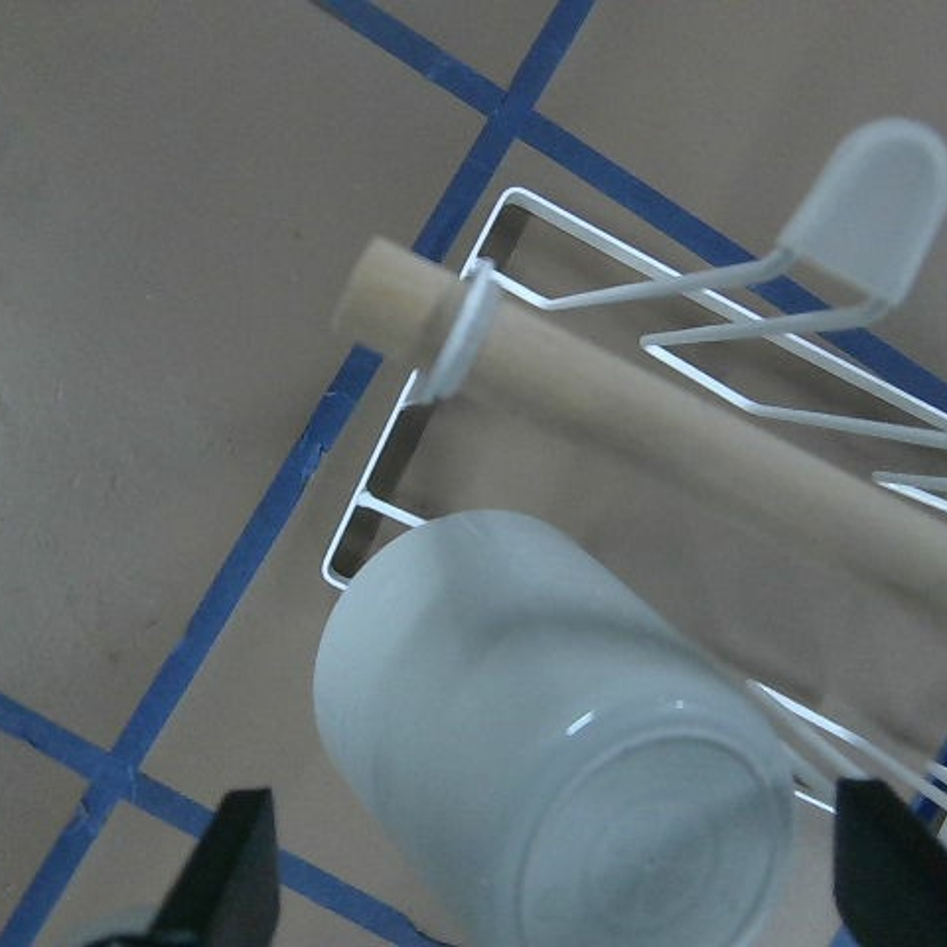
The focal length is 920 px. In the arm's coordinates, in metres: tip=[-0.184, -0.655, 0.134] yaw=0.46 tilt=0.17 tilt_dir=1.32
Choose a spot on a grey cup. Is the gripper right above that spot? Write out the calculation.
Grey cup: pixel (557, 750)
Going straight down, the gripper lands at: (549, 803)
Gap right in the picture ≈ -0.004 m
Gap up in the picture ≈ 0.017 m
Picture right, in the arm's axes = (cos(yaw), sin(yaw)) = (cos(0.46), sin(0.46)) = (0.896, 0.444)
Picture up, in the arm's axes = (-sin(yaw), cos(yaw)) = (-0.444, 0.896)
Move = gap right × picture right + gap up × picture up = -0.004 × (0.896, 0.444) + 0.017 × (-0.444, 0.896) = (-0.011, 0.013) m
Goal = tip + move = (-0.184, -0.655) + (-0.011, 0.013) = (-0.195, -0.642) m
Length of the move = √((-0.011)² + 0.013²) = 0.017 m
Lined up (within 0.02 m)? 0.017 < 0.02, so yes
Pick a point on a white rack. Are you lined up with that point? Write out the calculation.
White rack: pixel (871, 196)
Going straight down, the gripper lands at: (549, 803)
Gap right in the picture ≈ 0.043 m
Gap up in the picture ≈ 0.096 m
Picture right, in the arm's axes = (cos(yaw), sin(yaw)) = (cos(0.46), sin(0.46)) = (0.896, 0.444)
Picture up, in the arm's axes = (-sin(yaw), cos(yaw)) = (-0.444, 0.896)
Move = gap right × picture right + gap up × picture up = 0.043 × (0.896, 0.444) + 0.096 × (-0.444, 0.896) = (-0.004, 0.105) m
Goal = tip + move = (-0.184, -0.655) + (-0.004, 0.105) = (-0.188, -0.550) m
Length of the move = √((-0.004)² + 0.105²) = 0.105 m
Lined up (within 0.02 m)? 0.105 ≥ 0.02, so no
